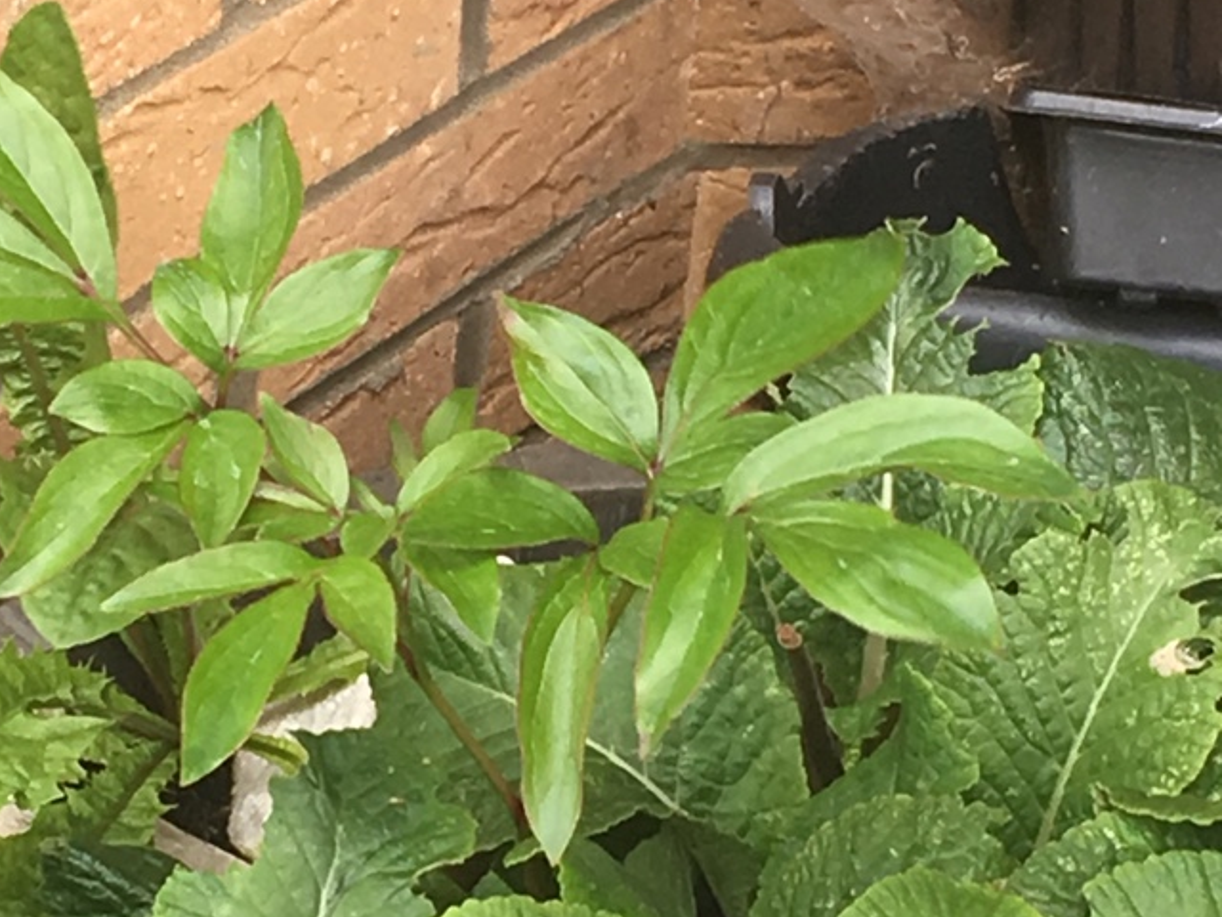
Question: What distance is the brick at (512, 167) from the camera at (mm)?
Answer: 1254 millimeters

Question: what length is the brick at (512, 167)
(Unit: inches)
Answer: 8.9 inches

